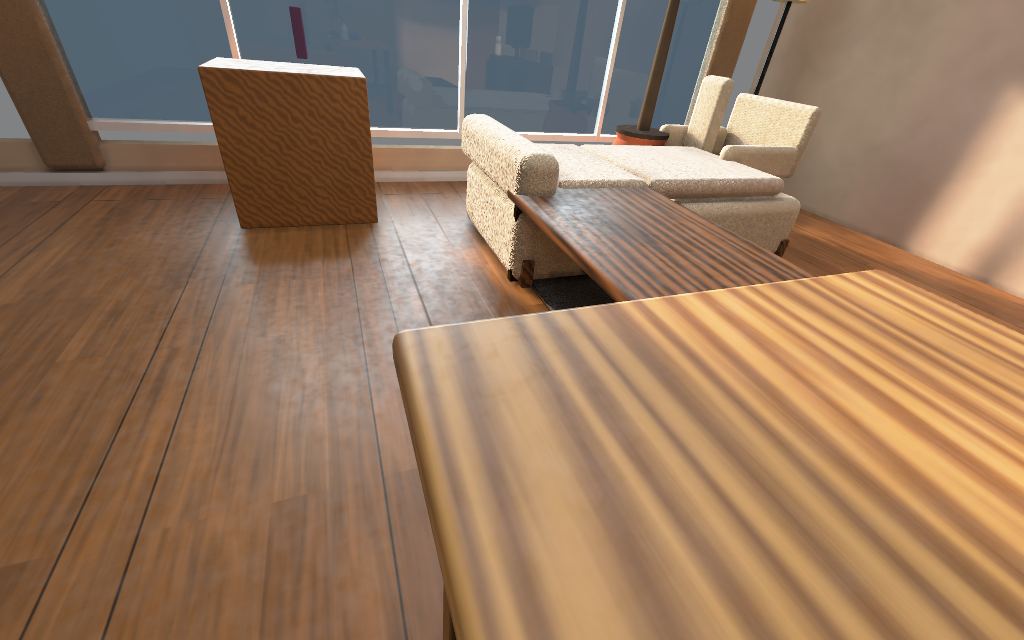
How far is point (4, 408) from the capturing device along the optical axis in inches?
49.93

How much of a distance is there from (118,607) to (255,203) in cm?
203.0

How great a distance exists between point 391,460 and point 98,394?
0.970 meters

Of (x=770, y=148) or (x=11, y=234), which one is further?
(x=770, y=148)

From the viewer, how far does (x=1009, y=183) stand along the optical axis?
264.9 centimetres

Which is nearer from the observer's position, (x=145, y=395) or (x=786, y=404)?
(x=786, y=404)

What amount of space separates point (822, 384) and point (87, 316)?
231.3 centimetres

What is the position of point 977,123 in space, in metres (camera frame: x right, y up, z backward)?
(2.990, 1.262, -2.748)

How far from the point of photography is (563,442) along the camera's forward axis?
1.187 feet

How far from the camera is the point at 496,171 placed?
2.083 metres

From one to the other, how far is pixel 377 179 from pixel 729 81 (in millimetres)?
2630

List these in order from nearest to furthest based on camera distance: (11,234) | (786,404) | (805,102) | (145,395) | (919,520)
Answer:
(919,520), (786,404), (145,395), (11,234), (805,102)

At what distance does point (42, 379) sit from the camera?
4.508 ft

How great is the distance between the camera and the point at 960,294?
2.619 m

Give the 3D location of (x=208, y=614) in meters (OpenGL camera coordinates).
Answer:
(-0.633, -0.614, -0.892)

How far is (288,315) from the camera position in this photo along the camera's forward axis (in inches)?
70.30

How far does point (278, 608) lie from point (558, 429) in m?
0.923

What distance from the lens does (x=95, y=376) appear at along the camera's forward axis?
140.6cm

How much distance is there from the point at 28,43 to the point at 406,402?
352.3 centimetres

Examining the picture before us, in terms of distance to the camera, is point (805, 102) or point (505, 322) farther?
point (805, 102)

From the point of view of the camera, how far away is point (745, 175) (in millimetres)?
2476

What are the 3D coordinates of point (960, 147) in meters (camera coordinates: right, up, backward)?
(2.974, 1.144, -2.836)

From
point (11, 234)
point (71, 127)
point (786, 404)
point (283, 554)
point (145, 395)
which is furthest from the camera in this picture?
point (71, 127)
